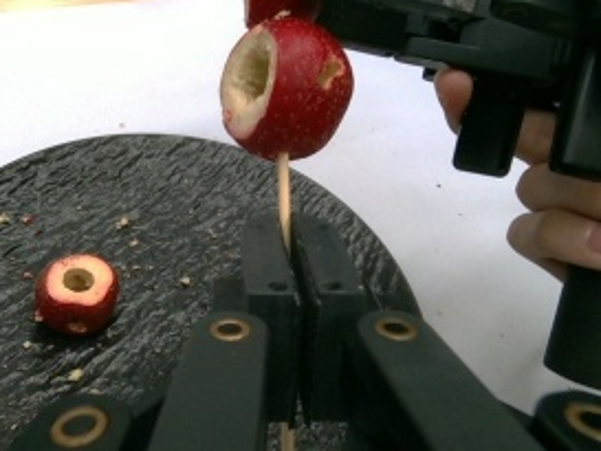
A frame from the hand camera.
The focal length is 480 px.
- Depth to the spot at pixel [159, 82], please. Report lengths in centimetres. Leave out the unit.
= 32.6
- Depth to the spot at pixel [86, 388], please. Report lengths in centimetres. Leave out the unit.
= 16.0
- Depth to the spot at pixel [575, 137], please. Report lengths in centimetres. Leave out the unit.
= 12.5
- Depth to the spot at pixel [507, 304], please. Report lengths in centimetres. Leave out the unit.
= 27.1
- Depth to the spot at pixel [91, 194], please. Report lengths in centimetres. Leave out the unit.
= 21.7
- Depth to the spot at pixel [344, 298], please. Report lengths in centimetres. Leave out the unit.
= 7.8
